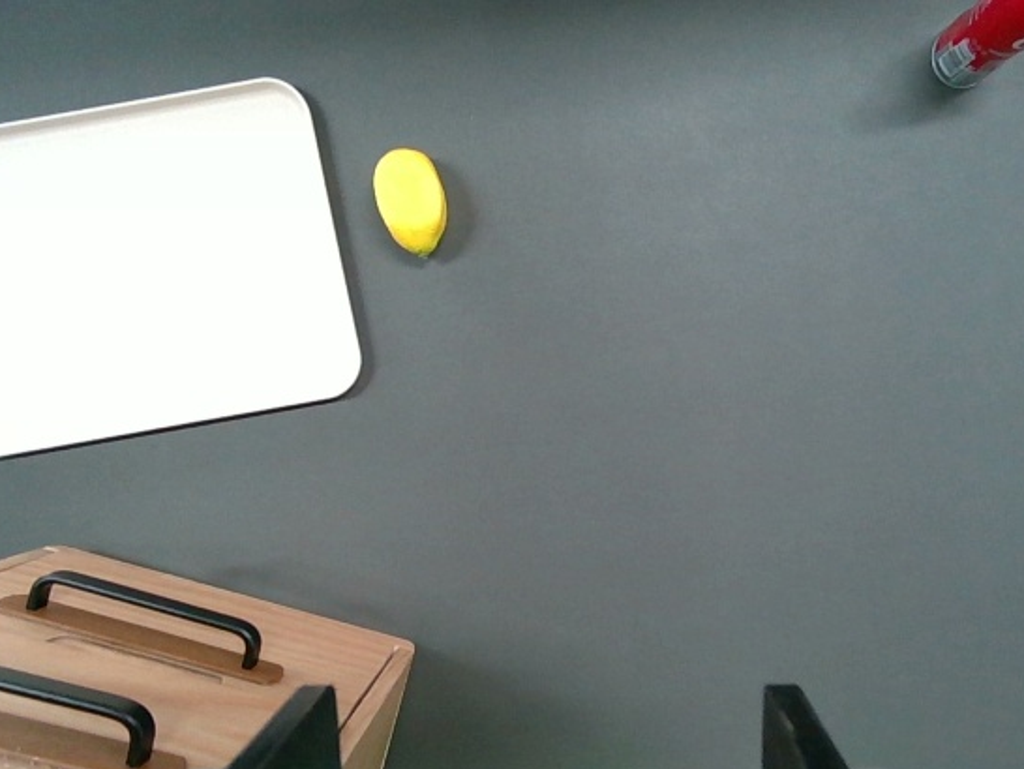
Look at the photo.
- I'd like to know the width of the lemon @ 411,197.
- About 5.2 centimeters.
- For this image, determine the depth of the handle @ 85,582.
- About 52.9 centimeters.
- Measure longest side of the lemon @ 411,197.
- About 8.2 centimeters.
